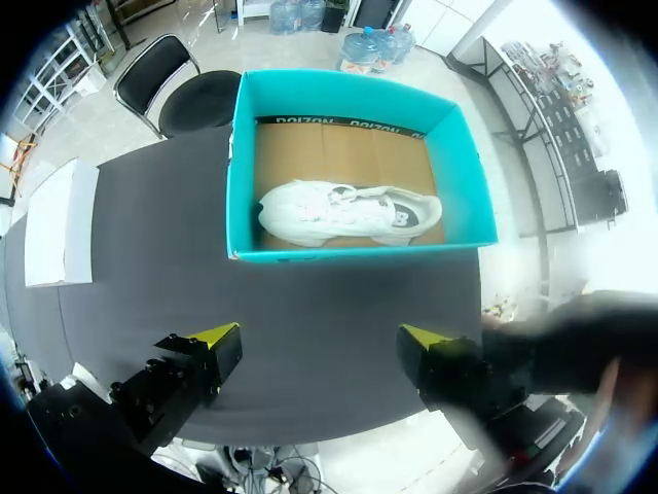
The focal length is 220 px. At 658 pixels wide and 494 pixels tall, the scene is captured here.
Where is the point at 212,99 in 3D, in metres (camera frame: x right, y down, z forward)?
(-0.400, -0.547, 0.576)

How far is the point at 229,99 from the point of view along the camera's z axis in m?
0.587

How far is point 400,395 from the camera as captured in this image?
1.278 feet

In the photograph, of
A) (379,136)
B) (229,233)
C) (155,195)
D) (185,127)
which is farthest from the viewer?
(185,127)

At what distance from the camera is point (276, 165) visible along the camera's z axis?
0.376 m

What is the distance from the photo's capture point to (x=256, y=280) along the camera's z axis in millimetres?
363

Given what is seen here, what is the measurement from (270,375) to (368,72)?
191.5 centimetres

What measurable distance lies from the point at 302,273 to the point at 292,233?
9.1 centimetres

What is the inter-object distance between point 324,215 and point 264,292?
0.172 meters

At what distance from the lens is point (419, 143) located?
1.430 feet

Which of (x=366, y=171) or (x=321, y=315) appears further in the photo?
(x=366, y=171)

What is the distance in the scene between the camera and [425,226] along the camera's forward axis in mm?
308

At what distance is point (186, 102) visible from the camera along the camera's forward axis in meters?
0.557

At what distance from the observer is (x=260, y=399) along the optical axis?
0.343 metres

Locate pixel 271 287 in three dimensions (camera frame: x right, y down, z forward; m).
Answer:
(-0.087, 0.066, 0.367)

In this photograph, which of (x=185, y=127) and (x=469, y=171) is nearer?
(x=469, y=171)

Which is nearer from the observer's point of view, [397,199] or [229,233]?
[229,233]

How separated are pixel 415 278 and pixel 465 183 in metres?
0.217

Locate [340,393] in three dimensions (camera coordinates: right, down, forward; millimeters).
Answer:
(38, 291, 370)

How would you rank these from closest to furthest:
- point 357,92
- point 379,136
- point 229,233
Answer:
point 229,233, point 357,92, point 379,136

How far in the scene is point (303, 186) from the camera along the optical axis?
1.036 feet

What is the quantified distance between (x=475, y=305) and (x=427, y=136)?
0.434 m

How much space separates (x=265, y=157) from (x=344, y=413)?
1.782 feet
